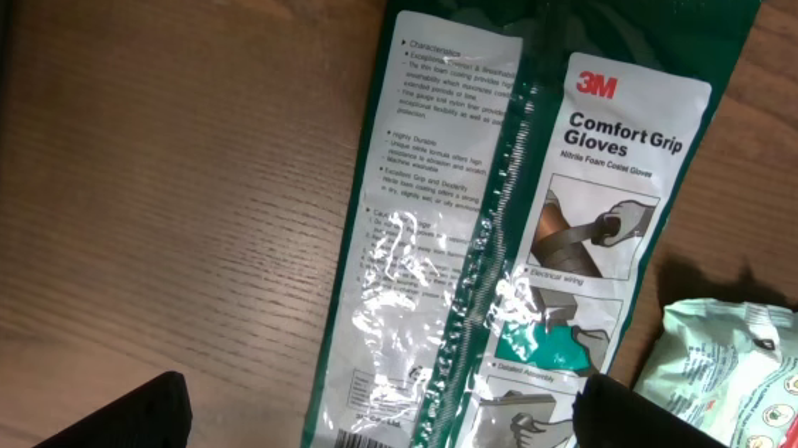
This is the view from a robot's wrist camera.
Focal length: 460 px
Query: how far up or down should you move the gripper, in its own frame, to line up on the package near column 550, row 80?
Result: up: 4.8 cm
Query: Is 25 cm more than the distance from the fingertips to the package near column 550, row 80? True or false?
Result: true
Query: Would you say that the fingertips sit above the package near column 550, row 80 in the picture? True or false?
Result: false
